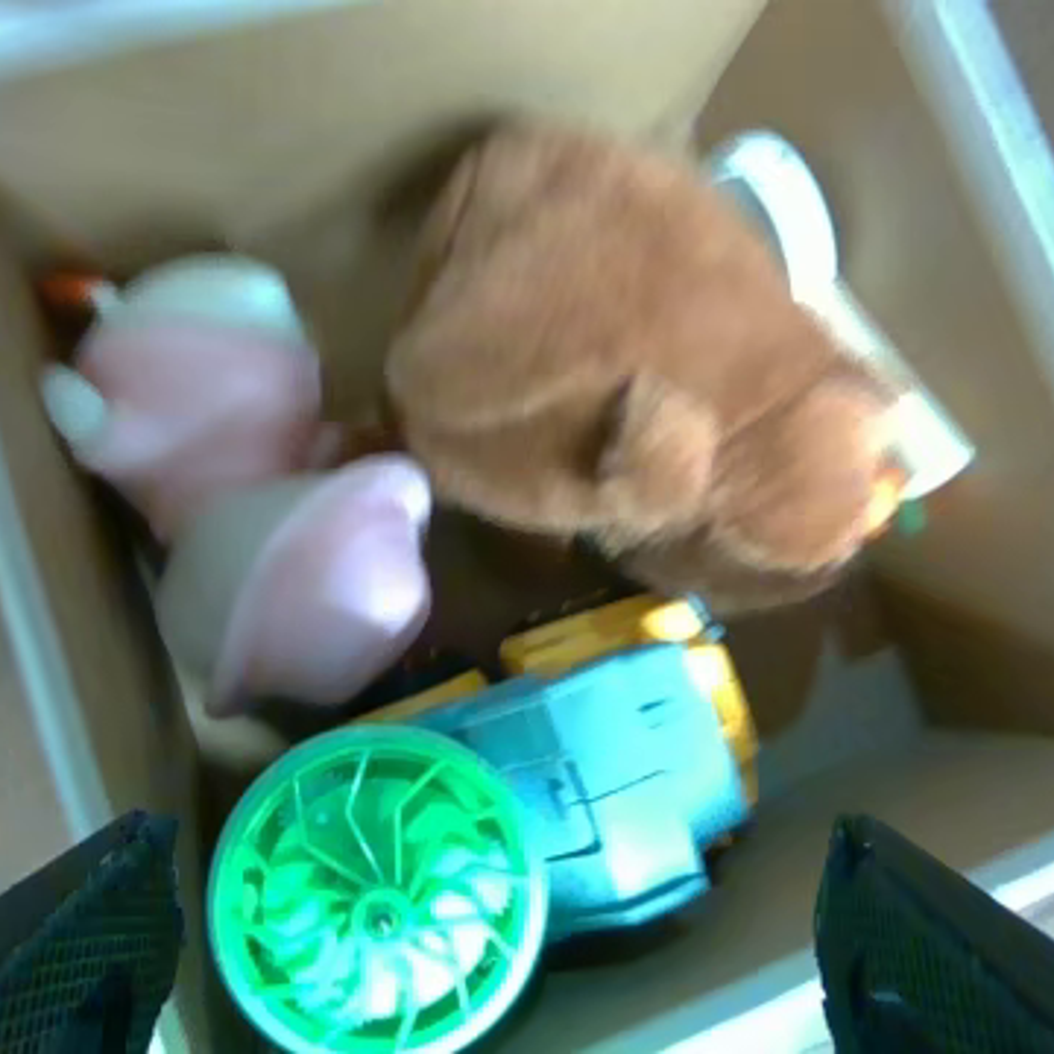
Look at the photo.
If you swept your eyes up from the bottom edge of the picture, which of the green disc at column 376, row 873 or the brown plush toy would you come to first? the green disc
If the green disc is towed to the right on screen, is it being pulled toward the brown plush toy? yes
From which side should air be blown at the box at column 1046, row 715 to move it toward the photo's middle, left or right? right
Suppose I flip the picture like a mirror. Where does the brown plush toy land relative to the green disc: left or right? left
